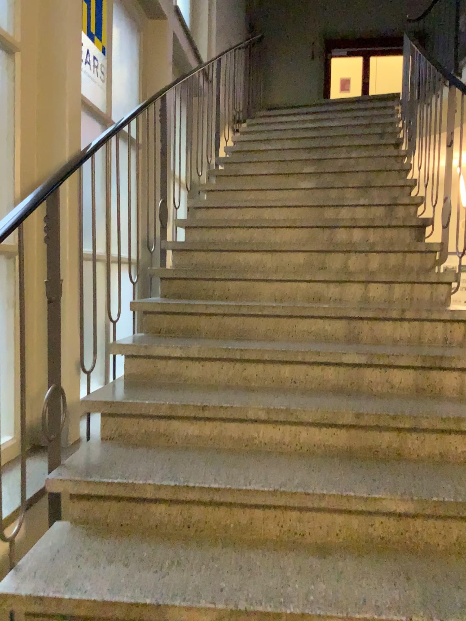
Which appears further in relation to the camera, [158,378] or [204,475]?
[158,378]

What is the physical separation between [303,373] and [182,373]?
0.50m

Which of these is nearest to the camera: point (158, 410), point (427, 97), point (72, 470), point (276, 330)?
point (72, 470)

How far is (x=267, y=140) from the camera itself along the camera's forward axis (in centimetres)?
486

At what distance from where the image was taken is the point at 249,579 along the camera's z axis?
1327 millimetres

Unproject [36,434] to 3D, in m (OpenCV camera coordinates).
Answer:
(-0.81, 0.54, 2.13)

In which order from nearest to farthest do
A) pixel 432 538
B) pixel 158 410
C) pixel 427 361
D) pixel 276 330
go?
pixel 432 538
pixel 158 410
pixel 427 361
pixel 276 330

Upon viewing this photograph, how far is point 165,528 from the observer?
5.12ft

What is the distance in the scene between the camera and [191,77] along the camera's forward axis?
4090mm

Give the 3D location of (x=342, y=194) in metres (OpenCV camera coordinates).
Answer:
(0.79, -0.79, 3.72)

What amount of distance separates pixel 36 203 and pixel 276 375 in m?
1.10

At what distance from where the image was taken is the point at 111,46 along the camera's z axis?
3705 mm

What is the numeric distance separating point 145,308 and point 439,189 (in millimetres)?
1894

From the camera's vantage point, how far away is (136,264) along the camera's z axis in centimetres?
258

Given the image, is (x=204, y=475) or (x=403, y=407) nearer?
(x=204, y=475)

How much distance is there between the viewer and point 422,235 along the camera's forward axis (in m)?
3.16

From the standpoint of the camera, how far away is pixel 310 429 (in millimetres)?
1815

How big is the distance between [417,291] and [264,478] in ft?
4.50

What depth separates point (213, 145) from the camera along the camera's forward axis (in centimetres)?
444

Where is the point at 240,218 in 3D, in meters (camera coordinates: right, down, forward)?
(0.05, -0.57, 3.42)

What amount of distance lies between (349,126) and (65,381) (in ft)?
13.7

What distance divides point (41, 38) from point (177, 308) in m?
1.34
